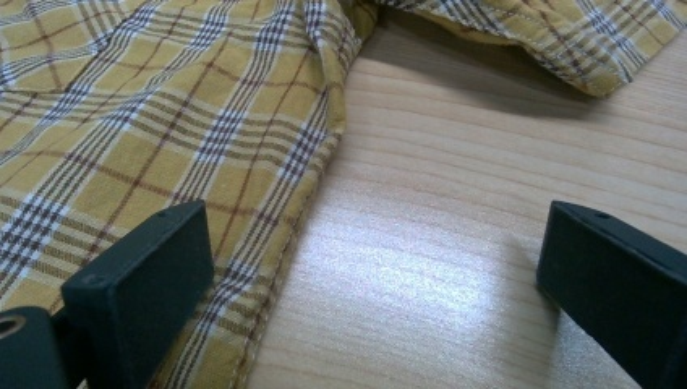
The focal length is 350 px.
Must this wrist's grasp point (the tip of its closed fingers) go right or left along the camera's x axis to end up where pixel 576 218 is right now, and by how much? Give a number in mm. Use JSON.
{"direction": "right", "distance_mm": 42}

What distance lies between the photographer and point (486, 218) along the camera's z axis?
0.11 meters

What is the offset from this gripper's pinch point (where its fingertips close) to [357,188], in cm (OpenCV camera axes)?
(-0.4, -0.8, 0.5)

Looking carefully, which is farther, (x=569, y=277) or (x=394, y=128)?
(x=394, y=128)

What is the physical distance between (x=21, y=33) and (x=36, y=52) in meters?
0.01

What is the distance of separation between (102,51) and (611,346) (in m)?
0.18

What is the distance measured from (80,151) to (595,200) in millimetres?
161

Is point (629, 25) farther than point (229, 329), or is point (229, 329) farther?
point (629, 25)

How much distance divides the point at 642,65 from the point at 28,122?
0.718ft

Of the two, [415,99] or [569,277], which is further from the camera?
[415,99]

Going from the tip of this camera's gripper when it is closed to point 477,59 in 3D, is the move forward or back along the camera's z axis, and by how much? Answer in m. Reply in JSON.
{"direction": "forward", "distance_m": 0.027}

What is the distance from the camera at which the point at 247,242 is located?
0.10 m

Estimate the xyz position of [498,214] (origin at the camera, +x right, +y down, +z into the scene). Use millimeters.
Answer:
(50, 7, 113)

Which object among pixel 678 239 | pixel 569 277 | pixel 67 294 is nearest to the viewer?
pixel 67 294

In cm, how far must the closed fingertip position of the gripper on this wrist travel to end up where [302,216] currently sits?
2.2

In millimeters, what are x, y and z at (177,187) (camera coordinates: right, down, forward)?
(-50, -2, 106)

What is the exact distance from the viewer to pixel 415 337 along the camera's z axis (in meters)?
0.10

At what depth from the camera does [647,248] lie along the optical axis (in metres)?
0.06

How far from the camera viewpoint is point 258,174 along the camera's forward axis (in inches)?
4.24

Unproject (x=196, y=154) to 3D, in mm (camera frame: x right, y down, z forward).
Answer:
(-45, -12, 109)

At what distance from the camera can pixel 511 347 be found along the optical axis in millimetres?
97

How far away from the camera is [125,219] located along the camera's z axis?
0.10 metres

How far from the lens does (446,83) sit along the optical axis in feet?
0.44

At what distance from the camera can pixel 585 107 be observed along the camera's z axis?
12.8 centimetres

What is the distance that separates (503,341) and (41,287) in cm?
12.5

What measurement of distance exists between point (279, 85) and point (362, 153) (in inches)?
1.44

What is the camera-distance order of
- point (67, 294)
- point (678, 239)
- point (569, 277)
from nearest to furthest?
point (67, 294), point (569, 277), point (678, 239)
